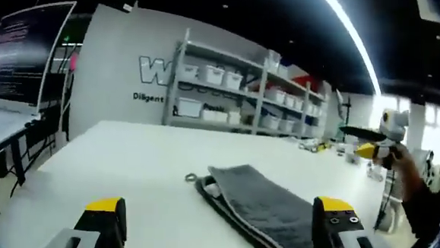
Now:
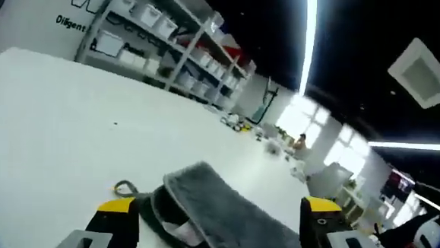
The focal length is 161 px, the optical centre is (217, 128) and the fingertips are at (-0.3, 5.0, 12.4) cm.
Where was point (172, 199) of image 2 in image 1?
[215, 181]
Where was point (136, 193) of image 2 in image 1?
[195, 178]
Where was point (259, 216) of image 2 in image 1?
[288, 197]
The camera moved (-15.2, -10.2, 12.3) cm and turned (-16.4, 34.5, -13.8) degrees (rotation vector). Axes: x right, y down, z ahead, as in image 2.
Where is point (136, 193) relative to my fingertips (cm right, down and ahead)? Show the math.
Match in image 1: (195, 178)
Lens distortion: too large to triangulate
Depth by eye: about 18.1 cm
Right of the camera: about -10.6 cm
Down from the camera: about 8.5 cm
From the fingertips = (right, down, depth) - fingertips = (-10.6, 8.5, 18.1) - (-0.3, 5.0, 12.4) = (-10.3, 3.5, 5.7) cm
Is that point where the fingertips would close? no
